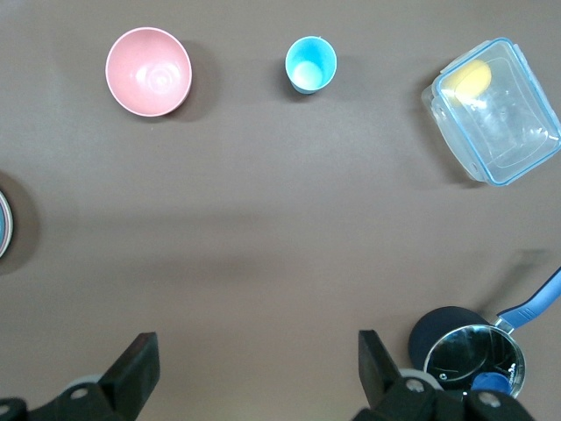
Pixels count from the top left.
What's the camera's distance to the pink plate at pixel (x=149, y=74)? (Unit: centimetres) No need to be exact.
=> around 56 centimetres
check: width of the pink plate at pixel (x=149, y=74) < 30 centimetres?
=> yes
